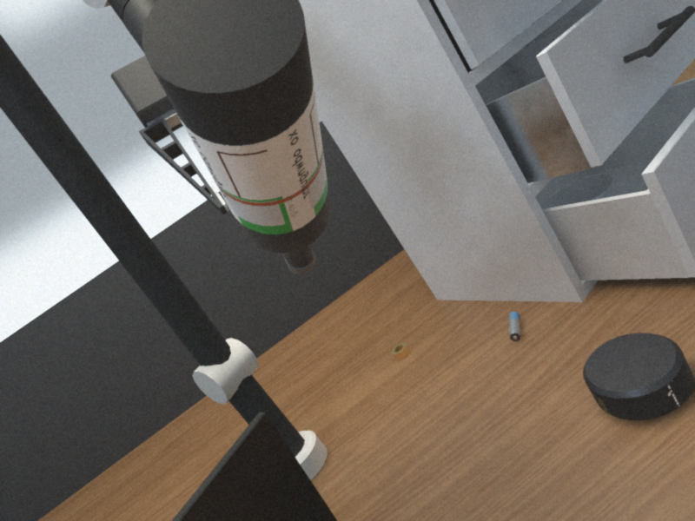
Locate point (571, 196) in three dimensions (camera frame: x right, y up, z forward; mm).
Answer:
(316, 90, 695)

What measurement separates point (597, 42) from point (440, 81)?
0.547ft

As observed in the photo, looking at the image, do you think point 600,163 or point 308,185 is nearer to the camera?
point 308,185

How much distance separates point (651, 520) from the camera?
361mm

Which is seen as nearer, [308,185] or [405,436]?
[308,185]

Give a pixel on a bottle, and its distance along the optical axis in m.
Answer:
(248, 113), 0.231 m

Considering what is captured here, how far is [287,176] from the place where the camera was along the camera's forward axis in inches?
11.48

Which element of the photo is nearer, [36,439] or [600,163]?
[600,163]

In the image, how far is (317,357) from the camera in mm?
960

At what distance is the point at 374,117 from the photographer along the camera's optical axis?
682mm

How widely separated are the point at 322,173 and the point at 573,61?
13.04 inches

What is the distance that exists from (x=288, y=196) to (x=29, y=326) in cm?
97.2

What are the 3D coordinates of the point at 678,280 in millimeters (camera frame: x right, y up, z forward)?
(374, -22, 558)

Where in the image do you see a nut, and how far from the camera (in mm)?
(400, 352), 758 mm

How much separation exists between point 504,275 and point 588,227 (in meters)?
0.149

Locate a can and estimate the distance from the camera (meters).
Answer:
(638, 376), 0.431 meters

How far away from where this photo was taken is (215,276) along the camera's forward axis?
110.9cm

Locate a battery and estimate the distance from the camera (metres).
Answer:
(514, 326), 0.640 metres

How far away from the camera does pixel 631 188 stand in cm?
76.1

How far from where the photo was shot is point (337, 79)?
2.252 ft

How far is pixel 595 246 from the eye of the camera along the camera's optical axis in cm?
58.8
